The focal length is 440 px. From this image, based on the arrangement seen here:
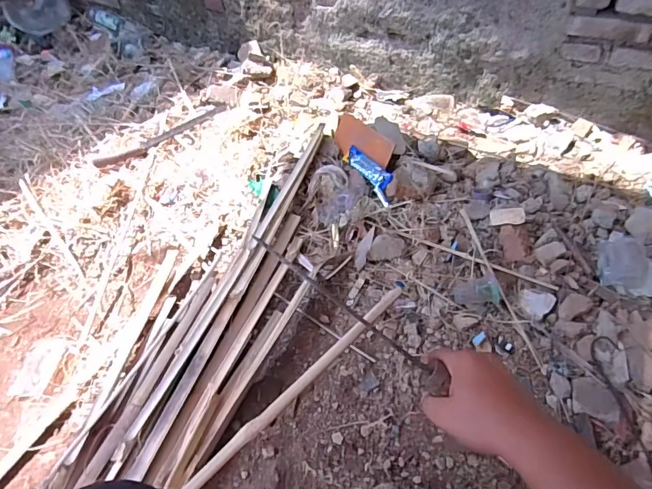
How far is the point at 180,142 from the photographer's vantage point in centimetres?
124.7

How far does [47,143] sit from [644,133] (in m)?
1.710

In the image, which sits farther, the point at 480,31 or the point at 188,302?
the point at 480,31

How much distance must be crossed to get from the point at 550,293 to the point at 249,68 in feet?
3.774

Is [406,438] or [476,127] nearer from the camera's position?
[406,438]

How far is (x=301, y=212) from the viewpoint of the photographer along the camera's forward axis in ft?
3.551

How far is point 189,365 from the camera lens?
2.773 feet

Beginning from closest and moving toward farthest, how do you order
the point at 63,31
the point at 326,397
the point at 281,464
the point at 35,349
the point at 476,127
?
the point at 281,464
the point at 326,397
the point at 35,349
the point at 476,127
the point at 63,31

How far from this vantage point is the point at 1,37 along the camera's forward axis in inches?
67.04

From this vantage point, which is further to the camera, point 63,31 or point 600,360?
point 63,31

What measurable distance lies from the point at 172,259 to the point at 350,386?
1.657 ft

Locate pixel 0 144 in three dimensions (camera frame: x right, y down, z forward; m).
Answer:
(-0.926, -0.285, 1.315)

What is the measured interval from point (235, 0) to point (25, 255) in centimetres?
101.3

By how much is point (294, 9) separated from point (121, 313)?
1.063 meters

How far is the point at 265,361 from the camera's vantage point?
0.867 m

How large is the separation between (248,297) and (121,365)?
0.269 m

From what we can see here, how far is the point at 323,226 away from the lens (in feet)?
3.483

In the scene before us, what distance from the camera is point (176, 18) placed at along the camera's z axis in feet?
5.279

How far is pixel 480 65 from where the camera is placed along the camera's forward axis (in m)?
1.287

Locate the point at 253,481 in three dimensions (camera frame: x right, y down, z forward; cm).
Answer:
(-12.2, 40.2, 75.1)

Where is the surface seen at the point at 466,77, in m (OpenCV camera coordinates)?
(0.438, -0.519, 1.331)

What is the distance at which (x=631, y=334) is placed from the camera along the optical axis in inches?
33.31

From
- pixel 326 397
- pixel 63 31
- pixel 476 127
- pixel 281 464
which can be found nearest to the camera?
pixel 281 464
